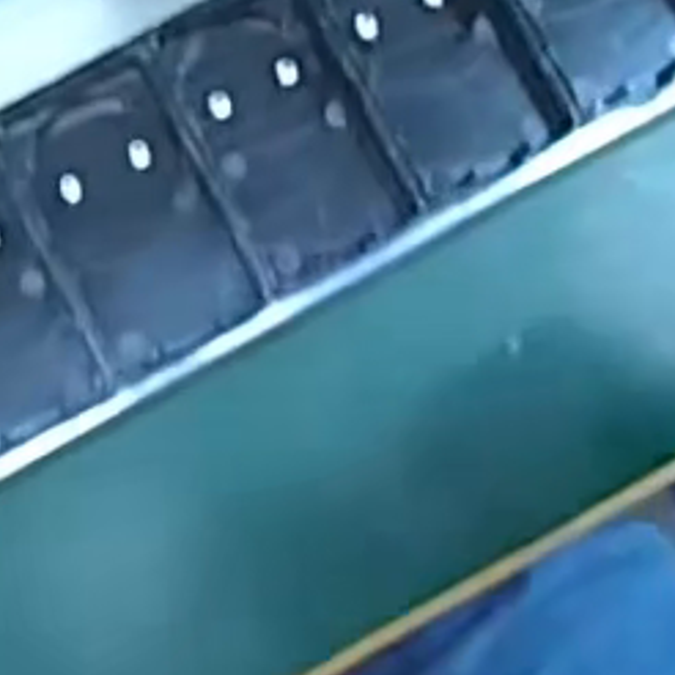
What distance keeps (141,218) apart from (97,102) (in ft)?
0.101

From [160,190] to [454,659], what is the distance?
240 mm

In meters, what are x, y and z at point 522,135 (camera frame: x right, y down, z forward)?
(0.046, -0.050, 0.383)

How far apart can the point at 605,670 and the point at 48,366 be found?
0.260 metres

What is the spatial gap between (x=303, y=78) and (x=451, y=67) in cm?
3.8

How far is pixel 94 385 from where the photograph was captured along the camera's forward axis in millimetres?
367

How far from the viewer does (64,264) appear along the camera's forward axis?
1.219ft

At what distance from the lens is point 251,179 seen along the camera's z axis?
1.212 ft

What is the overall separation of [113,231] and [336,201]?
0.182 ft

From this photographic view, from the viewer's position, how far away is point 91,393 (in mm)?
368

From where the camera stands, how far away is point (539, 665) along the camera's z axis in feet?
1.786

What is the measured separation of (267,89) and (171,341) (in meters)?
0.070

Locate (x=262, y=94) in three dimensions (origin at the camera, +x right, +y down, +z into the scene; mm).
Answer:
(-19, -61, 385)

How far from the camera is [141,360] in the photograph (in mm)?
366

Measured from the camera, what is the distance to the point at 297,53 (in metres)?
0.383

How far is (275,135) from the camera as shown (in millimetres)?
388

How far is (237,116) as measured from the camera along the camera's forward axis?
0.384 metres

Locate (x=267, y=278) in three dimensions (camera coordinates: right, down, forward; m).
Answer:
(-0.017, -0.014, 0.366)
